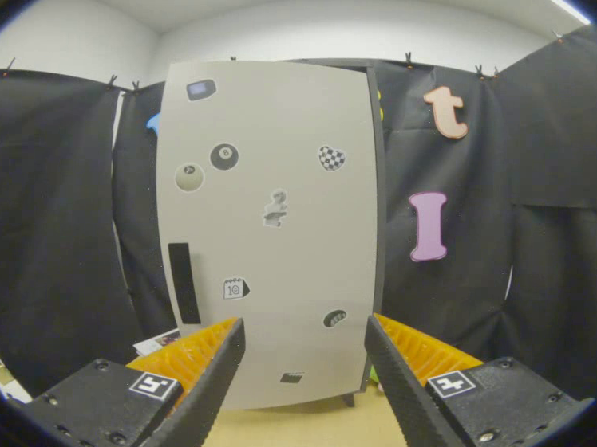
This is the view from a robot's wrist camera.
Say the depth of the point at column 410, row 128. In cm, please. Leave out the unit.

96.8

what depth is the point at column 377, row 119 at
In cm, please. Leave out the unit.

42.4

How far is the point at column 444, row 143 from where the picture was taken (cm)? Leave out the unit.

94.7

What's the range from the camera to the point at column 481, row 195 (cm)? Leave out the unit.

93.2

How far from the camera would you say the point at column 436, row 287 is (cm)? Leave out the unit.

99.4

